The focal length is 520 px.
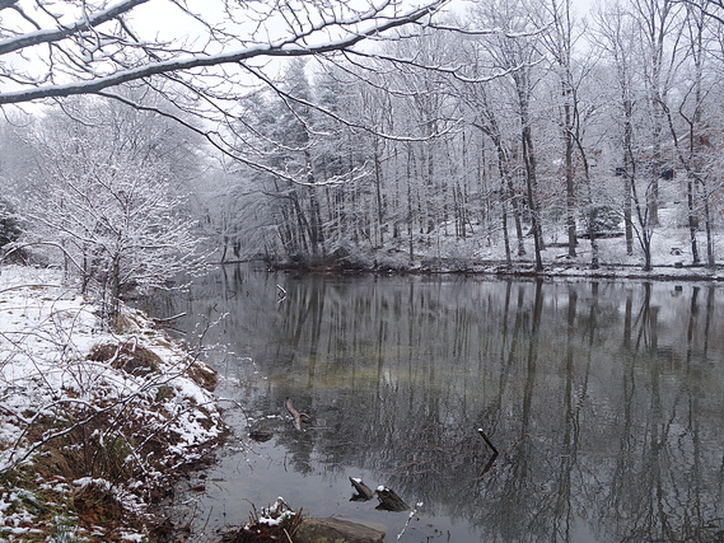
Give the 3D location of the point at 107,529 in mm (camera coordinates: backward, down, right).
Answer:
(-3379, 1701, -1676)

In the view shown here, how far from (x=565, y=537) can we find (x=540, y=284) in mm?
20837

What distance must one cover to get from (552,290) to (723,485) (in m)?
16.9

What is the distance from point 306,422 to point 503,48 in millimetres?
21291

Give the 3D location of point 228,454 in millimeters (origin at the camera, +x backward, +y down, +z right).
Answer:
(-5781, 2056, -1500)

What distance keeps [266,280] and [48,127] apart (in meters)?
14.7

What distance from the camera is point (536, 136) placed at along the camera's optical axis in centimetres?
3094

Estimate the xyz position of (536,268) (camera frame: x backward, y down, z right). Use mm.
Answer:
(-27795, -133, 9305)

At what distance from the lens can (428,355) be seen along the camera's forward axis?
413 inches

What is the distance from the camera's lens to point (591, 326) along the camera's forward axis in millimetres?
13181

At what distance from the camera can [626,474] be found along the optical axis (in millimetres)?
5128

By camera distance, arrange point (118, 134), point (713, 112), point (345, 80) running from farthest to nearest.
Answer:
point (713, 112)
point (118, 134)
point (345, 80)

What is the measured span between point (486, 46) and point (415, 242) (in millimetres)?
13156

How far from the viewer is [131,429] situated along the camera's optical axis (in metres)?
4.82

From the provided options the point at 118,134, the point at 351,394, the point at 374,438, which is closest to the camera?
the point at 374,438

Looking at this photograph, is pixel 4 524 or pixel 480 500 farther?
pixel 480 500

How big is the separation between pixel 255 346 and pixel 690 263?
22.3 meters

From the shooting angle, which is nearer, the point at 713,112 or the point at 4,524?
the point at 4,524

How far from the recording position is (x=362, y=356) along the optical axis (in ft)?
34.7

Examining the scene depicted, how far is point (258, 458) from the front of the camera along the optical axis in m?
5.69

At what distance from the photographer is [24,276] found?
394 inches

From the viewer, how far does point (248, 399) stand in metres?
7.80

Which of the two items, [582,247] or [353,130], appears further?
[582,247]
